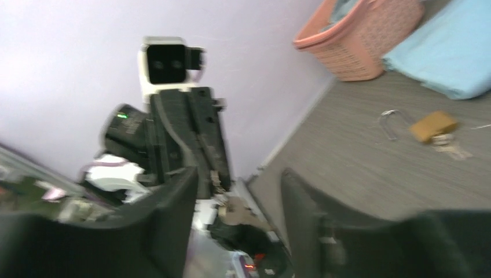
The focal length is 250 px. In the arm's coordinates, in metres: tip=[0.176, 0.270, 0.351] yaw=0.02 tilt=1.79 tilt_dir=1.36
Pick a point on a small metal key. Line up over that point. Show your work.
Small metal key: pixel (235, 214)
Going straight down, the gripper lands: below the picture
Gap right in the picture ≈ -0.233 m
Gap up in the picture ≈ 0.254 m
Picture right, in the arm's axes = (cos(yaw), sin(yaw)) = (cos(0.02), sin(0.02)) = (1.000, 0.020)
Picture up, in the arm's axes = (-sin(yaw), cos(yaw)) = (-0.020, 1.000)
Move = gap right * picture right + gap up * picture up = -0.233 * (1.000, 0.020) + 0.254 * (-0.020, 1.000) = (-0.238, 0.249) m
New position = tip + move = (0.176, 0.270) + (-0.238, 0.249) = (-0.062, 0.519) m
Length of the move = sqrt((-0.238)^2 + 0.249^2) = 0.344 m
Lined up to begin with (within 0.02 m)? 0.344 >= 0.02, so no
